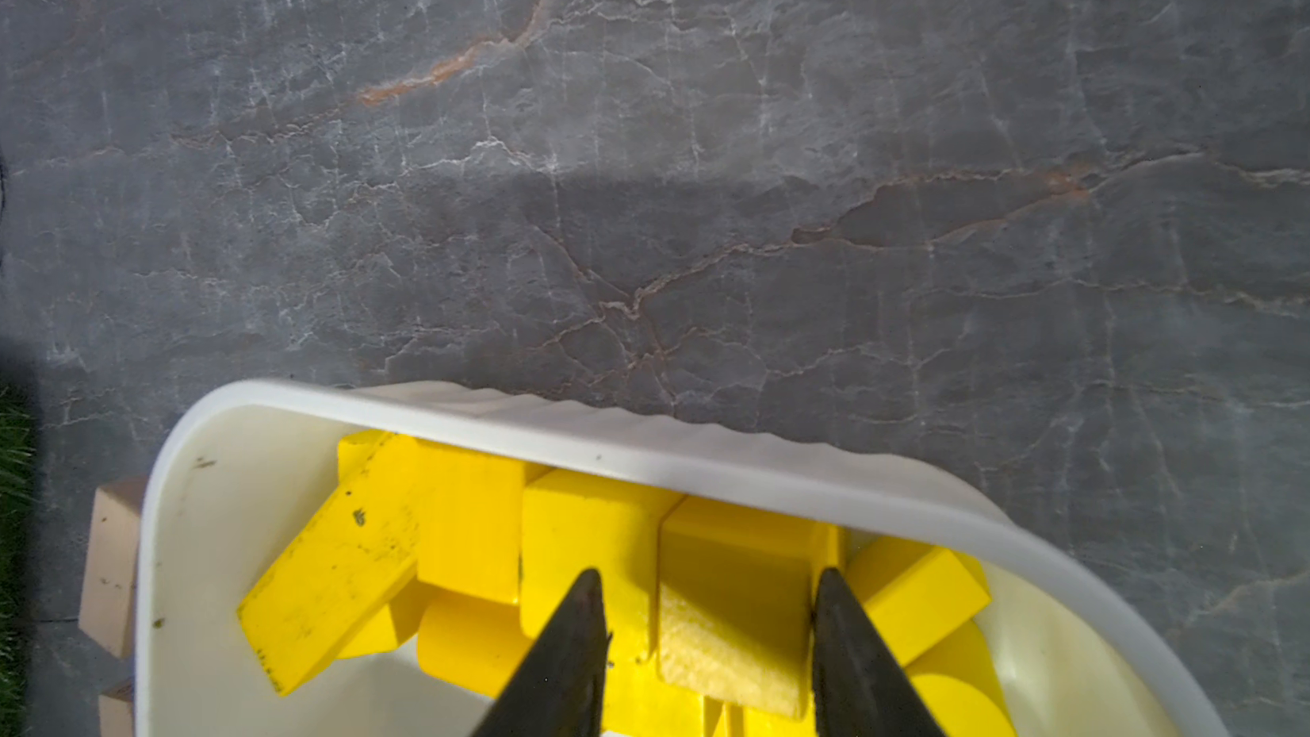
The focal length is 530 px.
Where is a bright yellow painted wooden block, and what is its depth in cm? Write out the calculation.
Pixel: (346, 566)
Edge pixels: (310, 519), (391, 599)
Span in the image = √((391 − 310)² + (599 − 519)²) = 114 px
Physical span ≈ 3.2 cm
Distance = focal length × physical span ÷ span in the image = 530 × 3.2 ÷ 114 = 14.9 cm
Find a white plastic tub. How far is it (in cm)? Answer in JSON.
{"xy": [215, 493], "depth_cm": 15.3}
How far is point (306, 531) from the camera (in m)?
0.15
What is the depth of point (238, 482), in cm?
15.7
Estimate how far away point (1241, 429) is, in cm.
12.5
